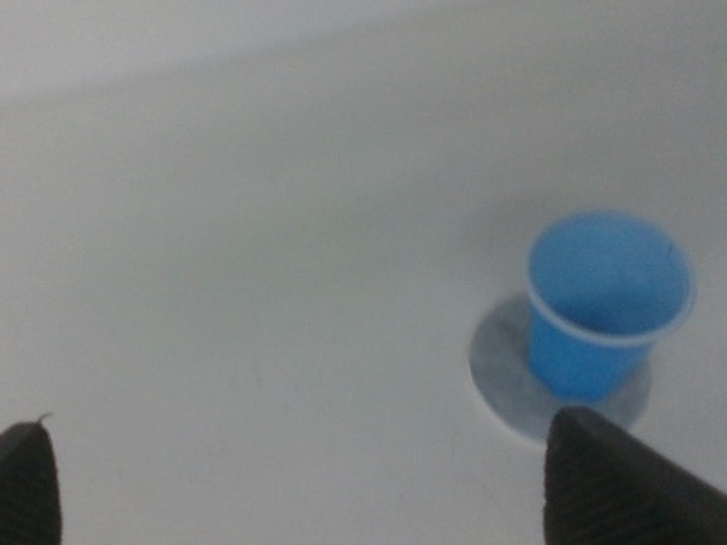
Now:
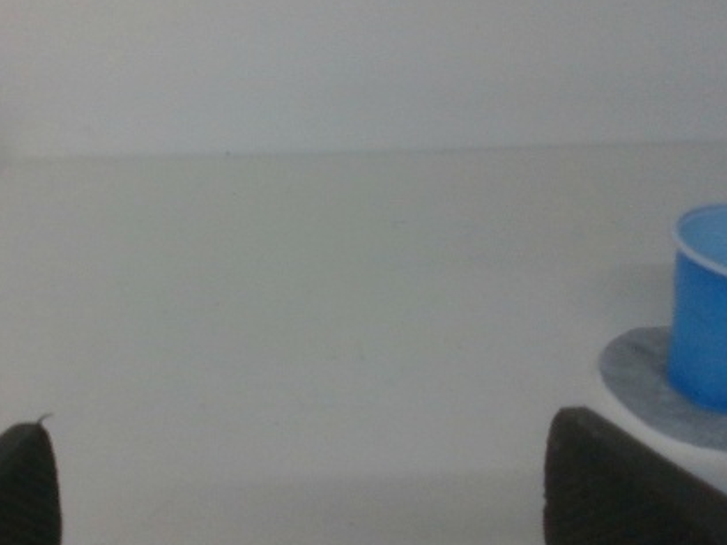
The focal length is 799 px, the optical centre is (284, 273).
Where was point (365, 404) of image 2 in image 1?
[267, 439]
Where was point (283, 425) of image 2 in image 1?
[198, 479]
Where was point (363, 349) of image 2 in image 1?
[259, 368]
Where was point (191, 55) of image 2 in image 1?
[19, 8]
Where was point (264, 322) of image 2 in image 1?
[162, 349]
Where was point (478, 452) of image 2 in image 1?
[370, 479]
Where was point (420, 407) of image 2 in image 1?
[316, 434]
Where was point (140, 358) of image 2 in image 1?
[53, 418]
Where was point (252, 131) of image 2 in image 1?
[107, 68]
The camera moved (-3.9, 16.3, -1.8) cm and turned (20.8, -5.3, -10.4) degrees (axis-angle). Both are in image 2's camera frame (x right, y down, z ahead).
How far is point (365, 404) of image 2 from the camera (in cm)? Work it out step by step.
In image 1: (267, 439)
Lens distortion: small
Corrected for the turn = (267, 439) rotated by (-20.8, 5.3, 10.4) degrees = (281, 781)
Shift in y = 781 - 404 = 377 px
Pixels from centre = 781 - 273 = 508 px
Depth = (focal length * move down - pixels from centre * move ahead) / shift = (799 * 16.3 - 508 * (-1.8)) / 377 = (13023.7 - (-914.4)) / 377 = 13938.1 / 377 = 37.0 cm
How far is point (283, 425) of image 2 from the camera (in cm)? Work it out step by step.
In image 1: (198, 479)
Lens distortion: small
Corrected for the turn = (198, 479) rotated by (-20.8, 5.3, 10.4) degrees = (193, 815)
Shift in y = 815 - 425 = 390 px
Pixels from centre = 815 - 273 = 542 px
Depth = (focal length * move down - pixels from centre * move ahead) / shift = (799 * 16.3 - 542 * (-1.8)) / 390 = (13023.7 - (-975.6)) / 390 = 13999.3 / 390 = 35.9 cm
